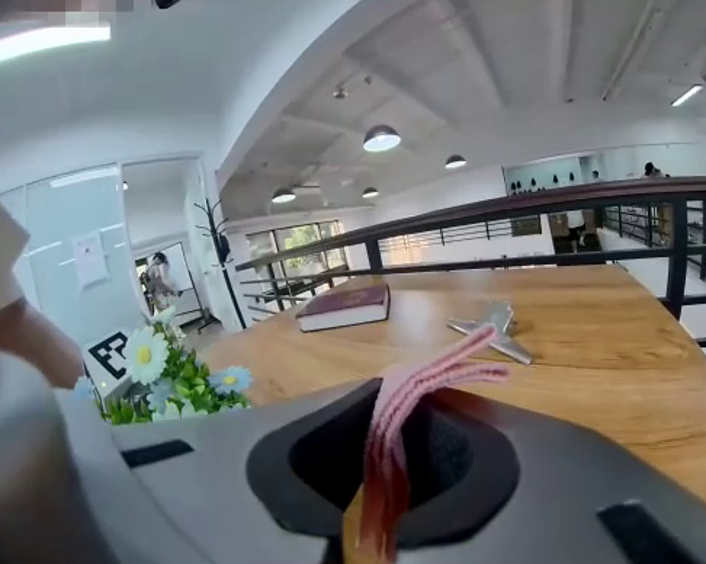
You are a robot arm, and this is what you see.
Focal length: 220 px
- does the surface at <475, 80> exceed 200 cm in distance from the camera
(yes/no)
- yes
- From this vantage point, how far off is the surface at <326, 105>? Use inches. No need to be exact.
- The distance between the lens and the surface at <326, 105> is 131 in.
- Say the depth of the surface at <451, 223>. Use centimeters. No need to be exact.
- The camera is separated from the surface at <451, 223> by 77 cm.
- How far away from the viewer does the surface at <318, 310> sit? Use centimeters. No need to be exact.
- Seen from the camera, the surface at <318, 310> lies at a depth of 55 cm.
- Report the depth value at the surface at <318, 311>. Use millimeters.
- The depth of the surface at <318, 311> is 540 mm.
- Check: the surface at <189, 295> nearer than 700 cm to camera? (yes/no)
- yes
